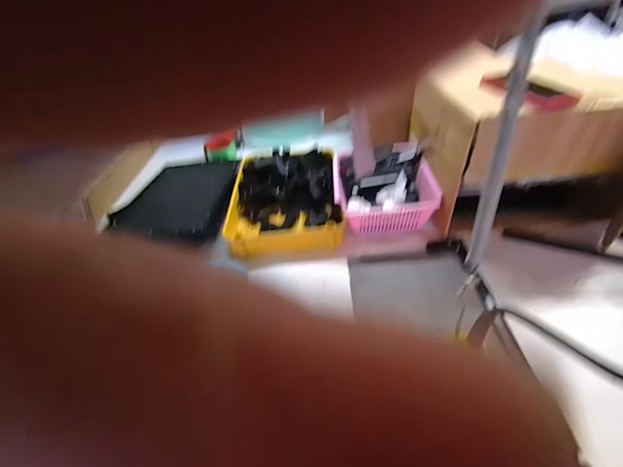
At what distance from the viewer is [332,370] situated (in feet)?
1.84

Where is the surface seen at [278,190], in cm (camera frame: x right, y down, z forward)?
(-8.4, -11.0, 81.2)

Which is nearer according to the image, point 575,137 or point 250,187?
point 575,137

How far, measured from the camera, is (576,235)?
64.9 centimetres

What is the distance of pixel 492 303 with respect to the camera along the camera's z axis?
0.56m

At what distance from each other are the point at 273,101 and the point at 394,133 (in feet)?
1.83

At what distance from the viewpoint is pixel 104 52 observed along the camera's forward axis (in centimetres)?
100.6

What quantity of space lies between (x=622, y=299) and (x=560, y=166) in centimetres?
26.0

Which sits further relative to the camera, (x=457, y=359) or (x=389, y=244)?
(x=389, y=244)

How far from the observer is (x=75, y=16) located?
927mm

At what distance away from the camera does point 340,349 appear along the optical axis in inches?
22.55

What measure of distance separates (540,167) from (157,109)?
1.18 m

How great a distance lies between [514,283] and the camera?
601 millimetres

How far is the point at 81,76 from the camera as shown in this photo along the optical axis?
97.5 cm

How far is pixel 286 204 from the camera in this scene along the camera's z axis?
818mm

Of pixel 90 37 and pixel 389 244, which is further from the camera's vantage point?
pixel 90 37

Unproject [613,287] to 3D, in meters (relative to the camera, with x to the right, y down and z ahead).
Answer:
(0.551, 0.098, 0.581)

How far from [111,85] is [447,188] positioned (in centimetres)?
109.0

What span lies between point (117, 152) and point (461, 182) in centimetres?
107.2

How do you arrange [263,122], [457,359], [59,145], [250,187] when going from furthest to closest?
[263,122]
[59,145]
[250,187]
[457,359]

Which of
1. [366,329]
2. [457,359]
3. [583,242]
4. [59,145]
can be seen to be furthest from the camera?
[59,145]

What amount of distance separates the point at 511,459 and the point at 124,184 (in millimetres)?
1159

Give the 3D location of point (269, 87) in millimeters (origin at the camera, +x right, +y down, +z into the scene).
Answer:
(-162, -559, 1221)
